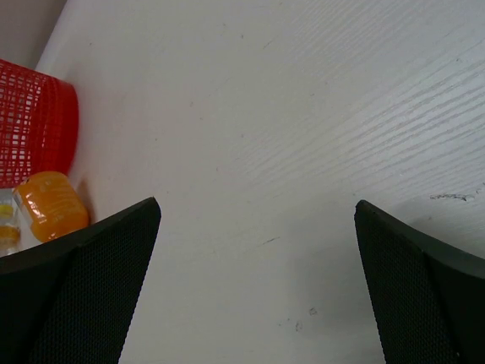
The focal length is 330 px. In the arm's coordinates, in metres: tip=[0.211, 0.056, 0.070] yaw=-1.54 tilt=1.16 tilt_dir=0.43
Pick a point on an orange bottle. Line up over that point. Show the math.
Orange bottle: at (53, 210)
Where the gripper would land: (328, 207)
Error right in the image: about -0.353 m
Error up in the image: about -0.004 m
Image right, in the arm's axes = (cos(yaw), sin(yaw)) = (cos(-1.54), sin(-1.54)) = (0.031, -1.000)
Image up, in the arm's axes = (-sin(yaw), cos(yaw)) = (1.000, 0.031)
Move = error right * image right + error up * image up = -0.353 * (0.031, -1.000) + (-0.004) * (1.000, 0.031) = (-0.015, 0.353) m
New position = tip + move = (0.211, 0.056) + (-0.015, 0.353) = (0.196, 0.409) m
Distance to move = sqrt((-0.015)^2 + 0.353^2) = 0.353 m
Lined up before moving (within 0.02 m)? 0.353 >= 0.02, so no
